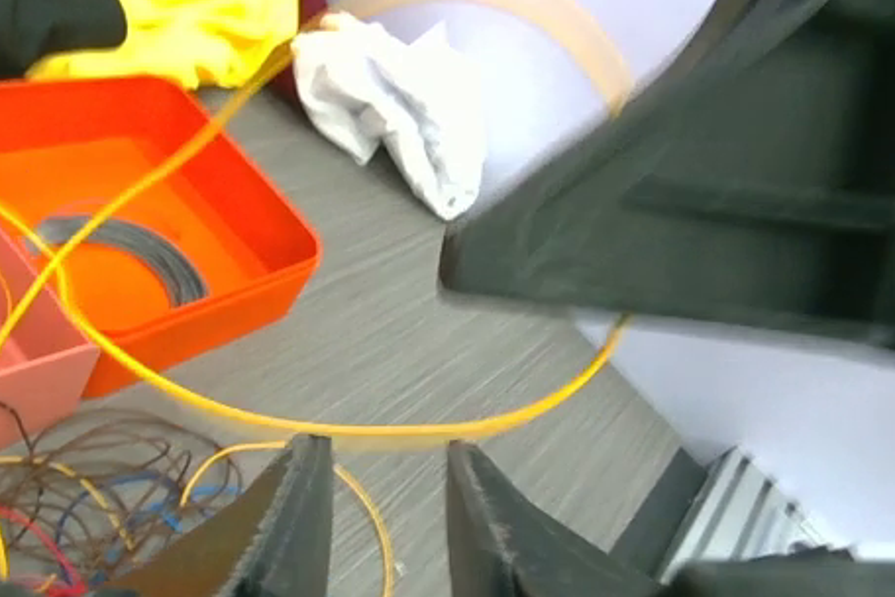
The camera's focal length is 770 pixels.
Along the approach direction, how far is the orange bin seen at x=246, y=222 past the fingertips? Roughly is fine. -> Approx. 35 centimetres.
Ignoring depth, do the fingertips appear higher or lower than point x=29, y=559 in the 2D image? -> In the 2D image, the fingertips appear higher than point x=29, y=559.
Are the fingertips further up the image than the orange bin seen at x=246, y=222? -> No.
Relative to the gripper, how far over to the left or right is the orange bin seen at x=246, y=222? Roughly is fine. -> Should be 11 centimetres to the left.
